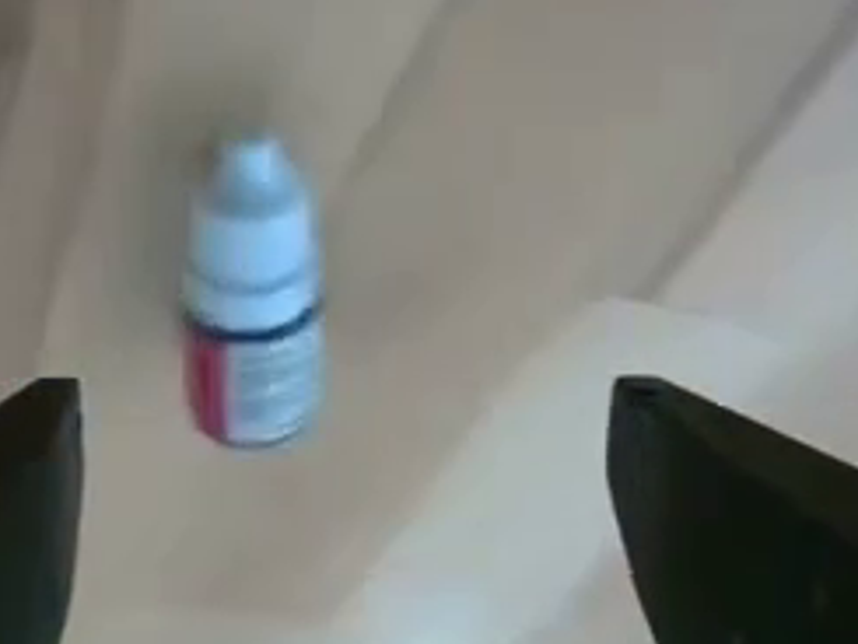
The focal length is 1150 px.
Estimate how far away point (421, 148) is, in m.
0.15
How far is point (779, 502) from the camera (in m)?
0.08
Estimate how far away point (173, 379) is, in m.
0.18
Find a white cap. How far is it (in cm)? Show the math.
Position in the image: (250, 274)
Endpoints: (252, 138), (252, 330)
Span in the image = 330 - 138 = 192 px
True span ~ 2.4 cm
Depth = focal length * true span / span in the image = 1150 * 2.4 / 192 = 14.4 cm
